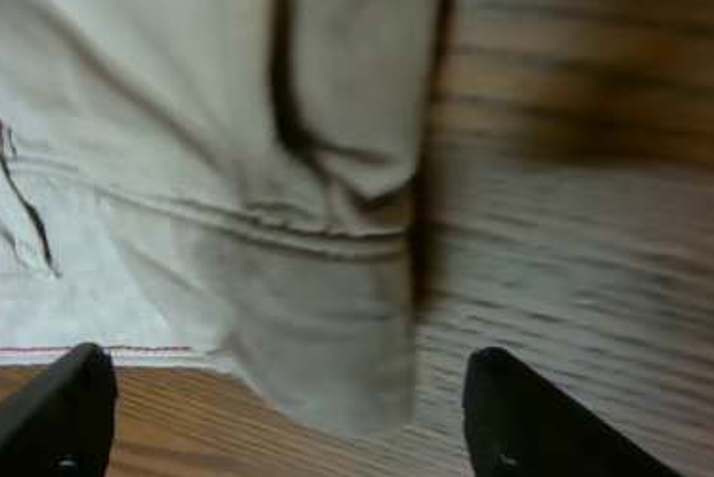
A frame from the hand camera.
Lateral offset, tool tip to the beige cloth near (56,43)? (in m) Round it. left by 0.06 meters
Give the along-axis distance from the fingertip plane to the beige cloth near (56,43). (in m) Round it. roughly 0.08 meters
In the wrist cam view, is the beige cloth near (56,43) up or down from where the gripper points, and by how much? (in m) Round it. up by 0.03 meters
